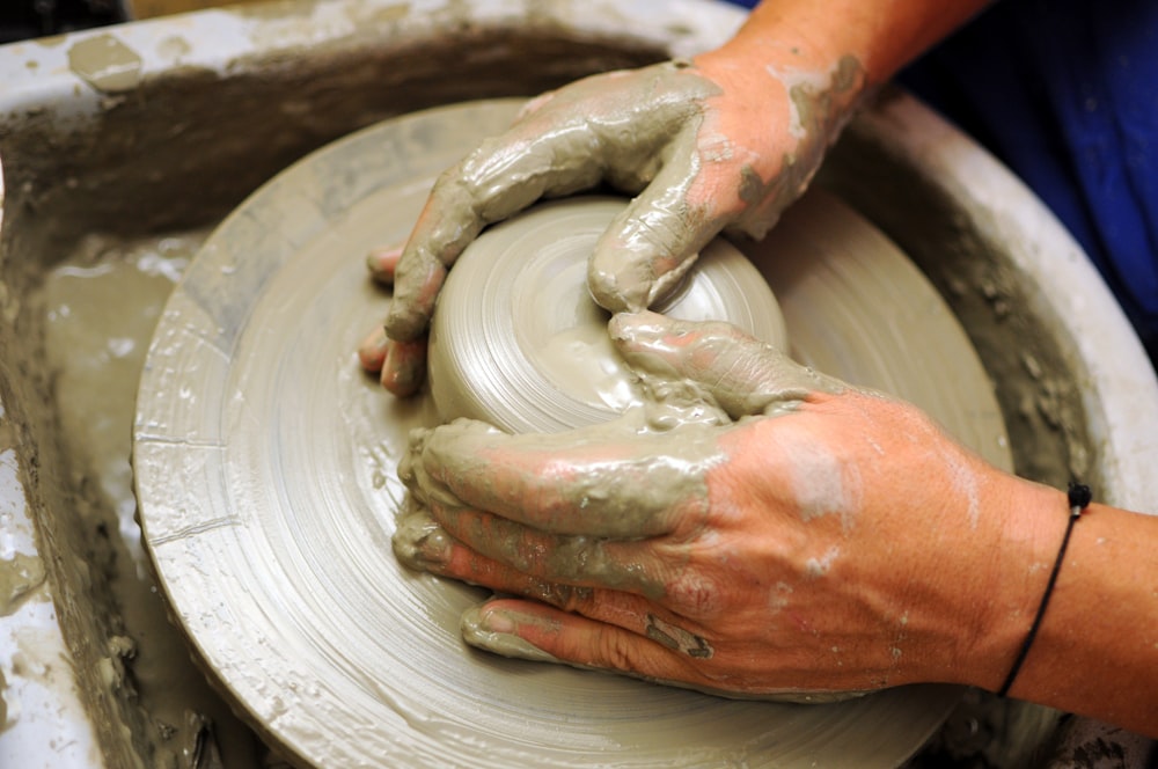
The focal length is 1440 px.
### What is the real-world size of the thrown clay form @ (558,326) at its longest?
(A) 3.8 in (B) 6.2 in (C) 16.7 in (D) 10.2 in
A

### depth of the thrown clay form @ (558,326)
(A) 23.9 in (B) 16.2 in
B

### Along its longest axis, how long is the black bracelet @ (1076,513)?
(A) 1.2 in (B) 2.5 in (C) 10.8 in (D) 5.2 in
B

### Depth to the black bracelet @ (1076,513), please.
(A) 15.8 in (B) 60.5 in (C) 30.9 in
A

